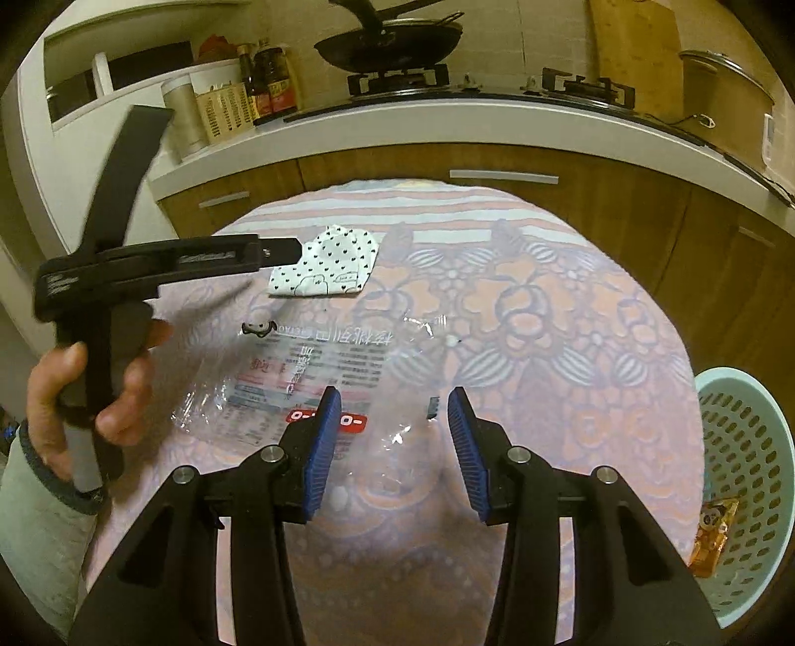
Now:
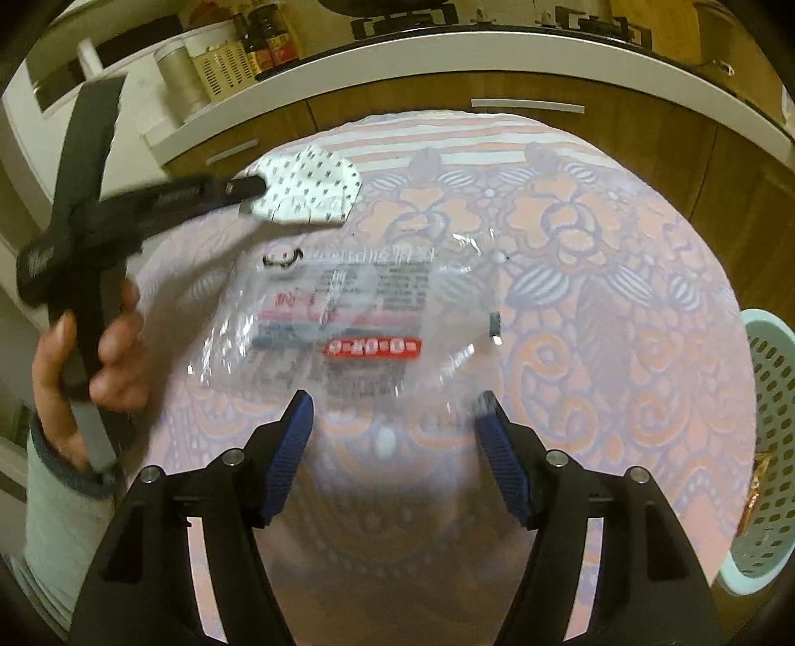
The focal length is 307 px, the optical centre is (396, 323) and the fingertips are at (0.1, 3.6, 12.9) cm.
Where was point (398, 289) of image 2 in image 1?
[356, 366]
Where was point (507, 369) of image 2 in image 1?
[445, 444]
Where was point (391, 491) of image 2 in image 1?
[342, 538]
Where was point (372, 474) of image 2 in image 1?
[327, 522]
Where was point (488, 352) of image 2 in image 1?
[428, 430]
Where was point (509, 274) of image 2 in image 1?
[459, 357]
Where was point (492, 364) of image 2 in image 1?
[431, 439]
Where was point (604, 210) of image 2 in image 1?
[560, 291]
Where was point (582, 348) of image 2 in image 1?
[518, 426]
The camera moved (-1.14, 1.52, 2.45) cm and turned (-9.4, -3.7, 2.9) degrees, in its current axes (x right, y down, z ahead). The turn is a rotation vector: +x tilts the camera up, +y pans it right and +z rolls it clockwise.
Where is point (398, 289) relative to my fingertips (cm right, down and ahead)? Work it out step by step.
Match in image 1: (356, 366)
Lens distortion: small
Corrected for the turn = (356, 366) rotated by (9.4, 3.7, -2.9) degrees = (377, 317)
Shift in y = 317 - 289 = 28 px
Pixels from centre = 317 - 323 = -6 px
Depth = (focal length * move down - pixels from centre * move ahead) / shift = (307 * 1.52 - (-6) * 2.45) / 28 = (466.64 - (-14.7)) / 28 = 481.34 / 28 = 17.2 cm
Right of the camera = (x - centre x) * depth / focal length = (398 - 396) * 17.2 / 307 = 0.1 cm
Down from the camera = (y - centre y) * depth / focal length = (289 - 323) * 17.2 / 307 = -1.9 cm
Offset = (right, down, depth) - fingertips = (0.1, -1.9, 17.2) - (0.1, 3.6, 12.9) = (0.0, -5.5, 4.3) cm
Between the fingers? no
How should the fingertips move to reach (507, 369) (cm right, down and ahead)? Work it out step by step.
Match in image 1: (445, 444)
Lens distortion: small
Corrected for the turn = (445, 444) rotated by (9.4, 3.7, -2.9) degrees = (467, 387)
Shift in x = 467 - 507 = -40 px
Pixels from centre = 467 - 396 = 71 px
Depth = (focal length * move right - pixels from centre * move ahead) / shift = (307 * (-1.14) - 71 * 2.45) / (-40) = (-349.98 - 173.95) / (-40) = -523.93 / (-40) = 13.1 cm
Right of the camera: about 5.0 cm
Down from the camera: about 2.1 cm
Offset = (right, down, depth) - fingertips = (5.0, 2.1, 13.1) - (0.1, 3.6, 12.9) = (4.9, -1.5, 0.2) cm
Between the fingers? maybe
